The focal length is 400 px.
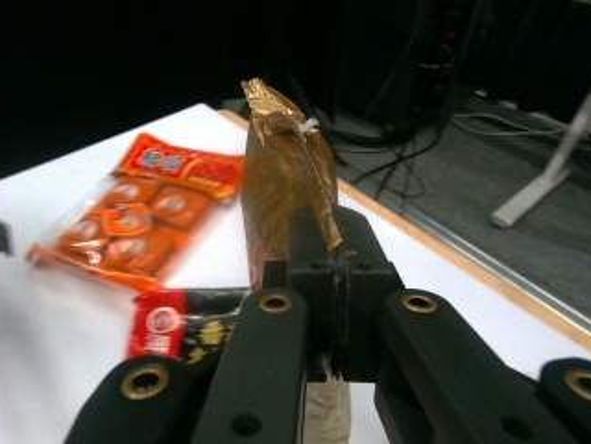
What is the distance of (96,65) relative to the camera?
44.16 inches

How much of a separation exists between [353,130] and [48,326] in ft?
5.233

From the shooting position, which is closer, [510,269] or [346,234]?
[346,234]

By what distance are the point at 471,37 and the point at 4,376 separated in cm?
154.9

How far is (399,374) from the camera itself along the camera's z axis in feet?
0.234

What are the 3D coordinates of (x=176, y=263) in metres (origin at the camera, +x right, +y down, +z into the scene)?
(-0.135, 0.047, 0.450)

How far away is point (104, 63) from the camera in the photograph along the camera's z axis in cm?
113.8

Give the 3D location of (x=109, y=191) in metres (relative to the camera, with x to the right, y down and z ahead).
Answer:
(-0.240, -0.039, 0.512)

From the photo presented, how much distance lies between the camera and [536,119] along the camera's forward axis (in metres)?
1.951

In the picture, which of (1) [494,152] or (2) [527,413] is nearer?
(2) [527,413]

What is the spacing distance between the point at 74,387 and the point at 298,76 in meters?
1.538

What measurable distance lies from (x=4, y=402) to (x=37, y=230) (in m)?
0.216

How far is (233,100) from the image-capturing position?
5.620ft

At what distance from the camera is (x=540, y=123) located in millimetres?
1928

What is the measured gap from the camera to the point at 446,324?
0.217 feet

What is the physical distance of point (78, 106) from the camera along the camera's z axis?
112.5cm

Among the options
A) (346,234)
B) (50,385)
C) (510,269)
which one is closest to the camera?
(346,234)

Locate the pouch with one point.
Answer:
[285, 174]
